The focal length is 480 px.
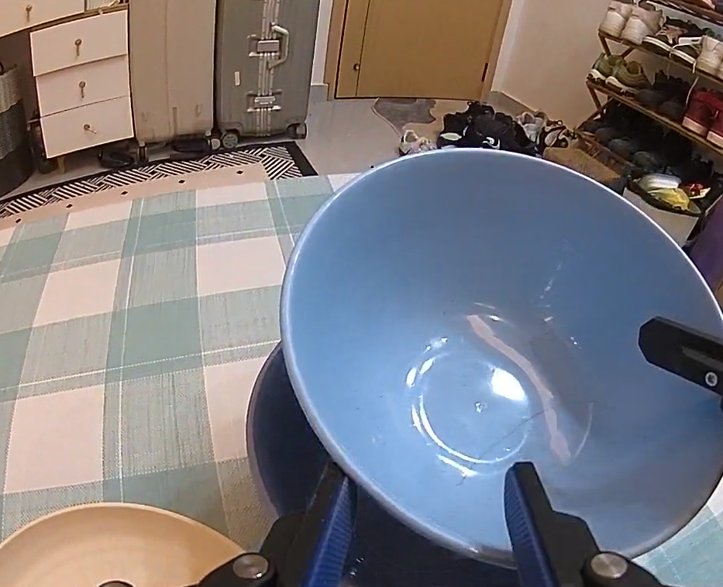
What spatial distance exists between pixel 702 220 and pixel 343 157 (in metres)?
1.538

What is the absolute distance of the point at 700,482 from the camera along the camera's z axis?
12.1 centimetres

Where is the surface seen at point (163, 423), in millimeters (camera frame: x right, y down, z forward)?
(-156, 95, 336)

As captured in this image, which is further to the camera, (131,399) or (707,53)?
(707,53)

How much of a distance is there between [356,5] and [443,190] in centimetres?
271.2

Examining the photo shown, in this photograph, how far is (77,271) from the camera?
0.467 metres

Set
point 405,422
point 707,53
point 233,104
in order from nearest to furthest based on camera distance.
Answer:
1. point 405,422
2. point 707,53
3. point 233,104

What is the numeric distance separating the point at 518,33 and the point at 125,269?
10.135 ft

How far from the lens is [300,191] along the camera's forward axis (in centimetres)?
62.7

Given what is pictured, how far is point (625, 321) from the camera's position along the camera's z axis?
0.190 meters

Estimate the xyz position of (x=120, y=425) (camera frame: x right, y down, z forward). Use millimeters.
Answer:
(-193, 96, 329)

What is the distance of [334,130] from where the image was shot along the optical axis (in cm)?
236.4

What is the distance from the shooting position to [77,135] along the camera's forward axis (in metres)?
1.753

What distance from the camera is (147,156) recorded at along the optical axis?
1957 mm

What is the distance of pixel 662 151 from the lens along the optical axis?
171.5 centimetres

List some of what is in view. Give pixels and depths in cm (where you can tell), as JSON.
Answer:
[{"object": "dark blue bowl", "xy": [381, 562]}, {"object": "light blue bowl", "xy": [488, 361], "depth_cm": 21.0}, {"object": "checked tablecloth", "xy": [54, 329], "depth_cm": 39.8}]

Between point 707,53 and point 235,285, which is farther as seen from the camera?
point 707,53

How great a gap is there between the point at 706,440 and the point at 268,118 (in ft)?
7.163
